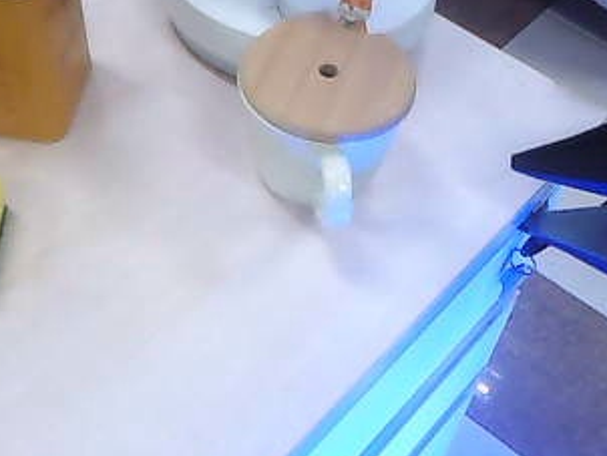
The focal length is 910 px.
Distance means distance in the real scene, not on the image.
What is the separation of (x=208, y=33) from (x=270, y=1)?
4.7cm

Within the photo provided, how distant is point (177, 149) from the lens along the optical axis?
600 mm

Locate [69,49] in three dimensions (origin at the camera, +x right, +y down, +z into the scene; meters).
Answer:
(-0.146, -0.112, 0.582)

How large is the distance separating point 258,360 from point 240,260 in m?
0.070

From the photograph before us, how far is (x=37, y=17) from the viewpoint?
1.719 feet

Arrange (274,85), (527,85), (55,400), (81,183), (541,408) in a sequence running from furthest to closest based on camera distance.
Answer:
(541,408) → (527,85) → (81,183) → (274,85) → (55,400)

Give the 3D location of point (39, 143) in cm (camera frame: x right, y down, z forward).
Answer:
(-16.9, -5.4, 59.5)

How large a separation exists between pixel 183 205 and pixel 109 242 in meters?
0.051

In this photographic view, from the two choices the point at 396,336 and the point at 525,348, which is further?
the point at 525,348

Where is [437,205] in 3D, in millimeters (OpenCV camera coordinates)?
(87, -14, 587)

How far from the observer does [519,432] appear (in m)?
1.323

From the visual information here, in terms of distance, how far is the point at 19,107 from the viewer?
1.880ft

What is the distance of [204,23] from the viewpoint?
2.038 ft

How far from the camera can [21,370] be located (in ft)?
1.612

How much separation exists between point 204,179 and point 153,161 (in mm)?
36

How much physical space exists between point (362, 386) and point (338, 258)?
87mm

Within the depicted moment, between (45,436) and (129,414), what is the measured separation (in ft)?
0.140

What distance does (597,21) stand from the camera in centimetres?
193.3

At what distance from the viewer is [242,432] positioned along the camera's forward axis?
478 mm

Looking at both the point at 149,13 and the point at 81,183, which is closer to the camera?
the point at 81,183

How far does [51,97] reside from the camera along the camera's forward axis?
1.874 ft

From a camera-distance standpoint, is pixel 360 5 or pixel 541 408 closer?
pixel 360 5

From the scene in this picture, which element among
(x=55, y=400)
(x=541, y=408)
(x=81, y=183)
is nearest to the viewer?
(x=55, y=400)
